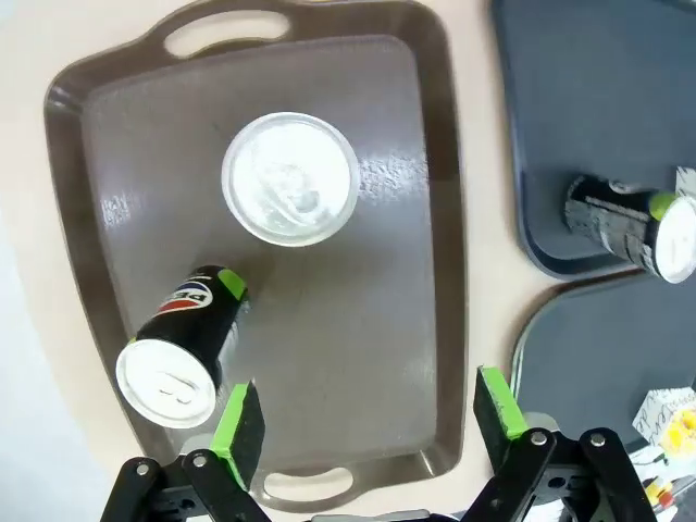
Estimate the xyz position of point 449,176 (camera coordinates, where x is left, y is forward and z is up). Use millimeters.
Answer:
(-70, 258, 61)

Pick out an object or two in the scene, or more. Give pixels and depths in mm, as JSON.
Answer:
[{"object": "Pepsi can", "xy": [178, 352], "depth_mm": 167}]

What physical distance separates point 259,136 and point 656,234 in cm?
21.5

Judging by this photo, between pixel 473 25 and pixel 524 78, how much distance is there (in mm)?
55

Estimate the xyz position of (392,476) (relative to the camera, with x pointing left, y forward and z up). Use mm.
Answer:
(-42, 337, -200)

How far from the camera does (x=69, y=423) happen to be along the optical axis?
31.6cm

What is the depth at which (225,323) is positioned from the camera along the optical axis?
0.212 meters

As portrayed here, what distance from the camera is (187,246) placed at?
269 mm

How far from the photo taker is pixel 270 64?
23.7cm

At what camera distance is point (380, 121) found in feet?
0.837

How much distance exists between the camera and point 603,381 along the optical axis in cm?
34.7

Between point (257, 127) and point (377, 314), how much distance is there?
18.9 cm

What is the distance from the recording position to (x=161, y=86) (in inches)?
9.19

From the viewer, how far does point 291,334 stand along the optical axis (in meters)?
0.297

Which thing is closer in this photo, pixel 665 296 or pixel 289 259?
pixel 289 259

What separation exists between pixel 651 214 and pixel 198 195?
11.56 inches

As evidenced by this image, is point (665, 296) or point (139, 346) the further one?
point (665, 296)

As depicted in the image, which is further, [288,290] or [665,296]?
[665,296]
